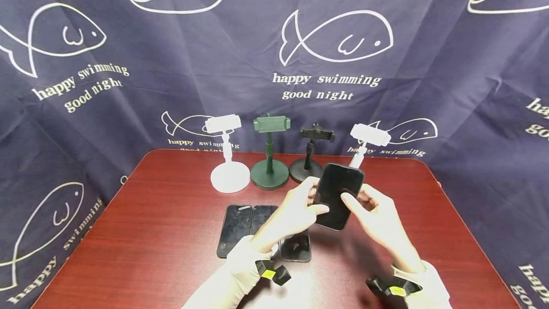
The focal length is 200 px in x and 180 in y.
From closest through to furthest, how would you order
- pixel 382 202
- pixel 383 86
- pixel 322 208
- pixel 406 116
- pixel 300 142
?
pixel 382 202, pixel 322 208, pixel 383 86, pixel 406 116, pixel 300 142

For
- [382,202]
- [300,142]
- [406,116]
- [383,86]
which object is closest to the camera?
[382,202]

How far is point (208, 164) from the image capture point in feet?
2.332

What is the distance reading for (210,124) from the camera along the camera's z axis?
46.3 cm

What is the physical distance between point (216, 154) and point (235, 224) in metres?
0.329

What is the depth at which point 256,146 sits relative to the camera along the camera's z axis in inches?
27.04

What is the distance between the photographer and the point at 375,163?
710mm

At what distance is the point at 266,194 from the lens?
607 millimetres

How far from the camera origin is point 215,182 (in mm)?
616

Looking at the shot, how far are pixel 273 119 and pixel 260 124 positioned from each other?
2.9 cm

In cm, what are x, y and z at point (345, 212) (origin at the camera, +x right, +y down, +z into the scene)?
(14.8, 12.6, 39.3)

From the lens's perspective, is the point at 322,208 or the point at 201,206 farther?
the point at 201,206

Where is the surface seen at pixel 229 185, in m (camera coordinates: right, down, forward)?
(-0.120, 0.105, 0.604)

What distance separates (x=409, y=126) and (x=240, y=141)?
53.1 centimetres

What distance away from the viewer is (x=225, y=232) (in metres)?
0.516

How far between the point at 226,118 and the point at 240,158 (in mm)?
284

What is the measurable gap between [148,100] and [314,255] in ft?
2.155

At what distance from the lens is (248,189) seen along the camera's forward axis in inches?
24.50

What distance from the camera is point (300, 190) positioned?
0.380 m

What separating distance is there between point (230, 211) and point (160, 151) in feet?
1.375

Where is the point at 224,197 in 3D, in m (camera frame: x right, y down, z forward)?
(-0.133, 0.141, 0.597)

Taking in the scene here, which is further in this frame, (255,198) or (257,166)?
(257,166)

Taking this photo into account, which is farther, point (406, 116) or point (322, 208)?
point (406, 116)
